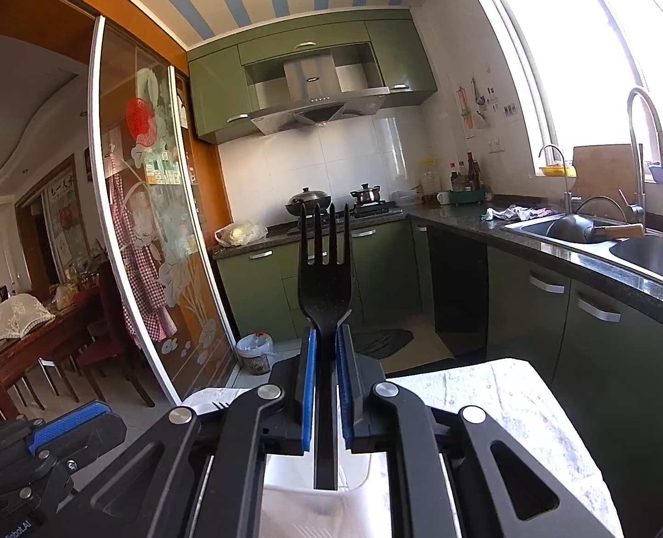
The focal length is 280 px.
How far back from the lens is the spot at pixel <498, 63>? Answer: It's roughly 1.02 metres from the lens.
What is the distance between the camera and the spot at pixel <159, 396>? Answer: Around 1.56 metres.
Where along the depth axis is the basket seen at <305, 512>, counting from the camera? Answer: The camera is 0.12 metres from the basket seen at <305, 512>.
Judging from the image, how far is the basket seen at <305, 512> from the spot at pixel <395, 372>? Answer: Close to 1.49 metres.
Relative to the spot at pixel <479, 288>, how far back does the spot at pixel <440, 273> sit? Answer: The spot at pixel <440, 273> is 0.40 metres farther back.
